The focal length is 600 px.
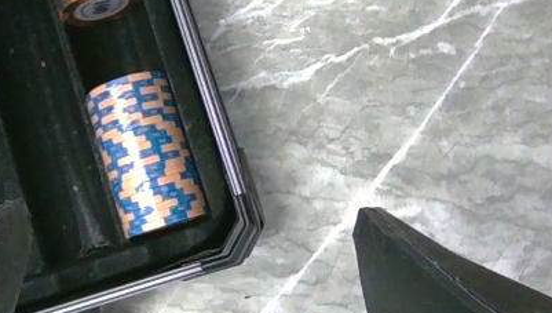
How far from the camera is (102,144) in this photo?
0.255 m

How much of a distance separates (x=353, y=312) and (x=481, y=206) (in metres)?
0.078

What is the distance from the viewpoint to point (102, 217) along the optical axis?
11.19 inches

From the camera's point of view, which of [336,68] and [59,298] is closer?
[59,298]

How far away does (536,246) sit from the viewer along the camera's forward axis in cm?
29.0

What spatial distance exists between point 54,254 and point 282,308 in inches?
4.47

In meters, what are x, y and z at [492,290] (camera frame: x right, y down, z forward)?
(0.033, 0.020, 0.096)

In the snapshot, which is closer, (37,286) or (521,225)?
(37,286)

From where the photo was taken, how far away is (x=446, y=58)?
29.4 cm

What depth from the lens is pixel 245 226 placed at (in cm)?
24.4

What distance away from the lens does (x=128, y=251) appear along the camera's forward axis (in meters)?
0.255

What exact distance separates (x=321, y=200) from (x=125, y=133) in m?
0.101

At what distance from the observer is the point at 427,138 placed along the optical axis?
0.963 feet

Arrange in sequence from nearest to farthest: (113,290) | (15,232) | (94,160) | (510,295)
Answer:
(510,295)
(15,232)
(113,290)
(94,160)

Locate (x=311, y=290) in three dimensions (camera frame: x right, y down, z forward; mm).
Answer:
(16, 64, 294)

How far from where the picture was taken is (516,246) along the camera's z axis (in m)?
0.290

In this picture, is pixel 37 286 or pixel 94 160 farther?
pixel 94 160

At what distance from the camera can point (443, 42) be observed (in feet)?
0.965

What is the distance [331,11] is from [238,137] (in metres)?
0.076

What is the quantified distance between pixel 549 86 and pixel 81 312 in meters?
0.236

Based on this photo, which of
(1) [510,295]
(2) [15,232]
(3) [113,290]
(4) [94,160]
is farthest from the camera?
(4) [94,160]

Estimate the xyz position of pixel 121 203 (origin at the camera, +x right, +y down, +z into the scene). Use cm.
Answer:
(-6.7, 2.0, 25.3)

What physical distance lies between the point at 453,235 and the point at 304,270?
7.2 centimetres
